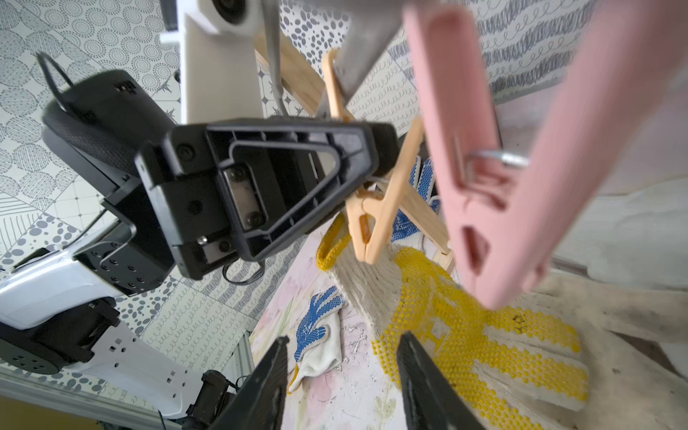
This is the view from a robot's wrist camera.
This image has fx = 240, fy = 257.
For this image, determine the depth of the spot at pixel (98, 177). (in m) 0.169 m
What's the length of the vector from the spot at pixel (327, 366) to the spot at pixel (108, 144)? (in m) 0.403 m
Which one is closer up, the spot at pixel (400, 193) or the spot at pixel (573, 373)? The spot at pixel (400, 193)
How far back from the lens is the spot at pixel (80, 91)? (in m) 0.141 m
i need the depth for the spot at pixel (347, 393)
(in m) 0.364 m
I want to know how far the spot at pixel (327, 366) is from the camera. (in m) 0.407 m
Please tell me the depth of the spot at pixel (108, 144) as seen from the camera. (in m) 0.152 m
